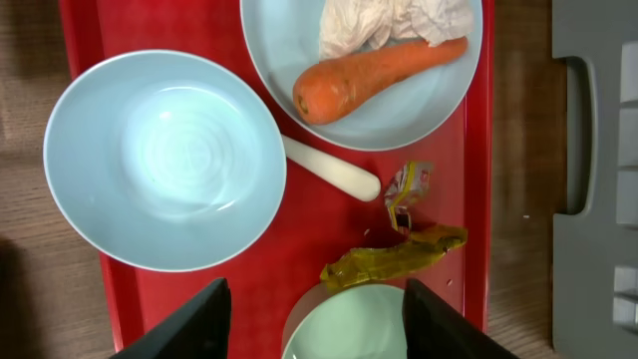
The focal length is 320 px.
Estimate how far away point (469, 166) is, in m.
0.287
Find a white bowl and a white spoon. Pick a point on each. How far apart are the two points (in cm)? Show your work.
White bowl: pixel (164, 161), depth ≈ 21.0 cm
White spoon: pixel (334, 170), depth ≈ 24.2 cm
Gap across the image ≈ 11.2 cm
Depth gap = 24.2 - 21.0 = 3.2 cm
Total distance = √(gap across the image² + depth gap²) = √(11.2² + 3.2²) = 11.6 cm
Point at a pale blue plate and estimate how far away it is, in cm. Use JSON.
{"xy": [280, 50], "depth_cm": 22.6}
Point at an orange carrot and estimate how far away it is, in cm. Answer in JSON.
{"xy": [374, 74], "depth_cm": 21.5}
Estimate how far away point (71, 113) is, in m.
0.159
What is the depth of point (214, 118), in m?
0.209
